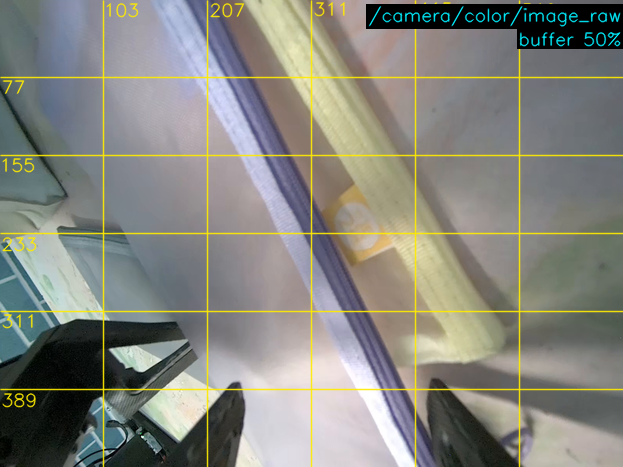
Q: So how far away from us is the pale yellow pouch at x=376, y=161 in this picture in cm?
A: Around 7.0cm.
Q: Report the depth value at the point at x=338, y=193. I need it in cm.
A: Close to 8.6cm.
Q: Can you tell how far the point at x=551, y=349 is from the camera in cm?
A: Its depth is about 6.9cm.
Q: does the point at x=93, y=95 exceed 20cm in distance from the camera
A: nope
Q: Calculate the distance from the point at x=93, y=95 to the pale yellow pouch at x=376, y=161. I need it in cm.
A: It's about 13.1cm.
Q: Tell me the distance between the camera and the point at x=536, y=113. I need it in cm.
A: Estimated at 5.4cm.
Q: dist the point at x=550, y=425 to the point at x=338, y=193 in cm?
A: Roughly 9.6cm in a straight line.
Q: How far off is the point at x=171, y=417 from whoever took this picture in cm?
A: Roughly 34.7cm from the viewpoint.
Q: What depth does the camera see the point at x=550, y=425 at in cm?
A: The point at x=550, y=425 sits about 7.7cm away.
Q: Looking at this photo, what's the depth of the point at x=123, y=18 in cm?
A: Maybe 9.3cm.
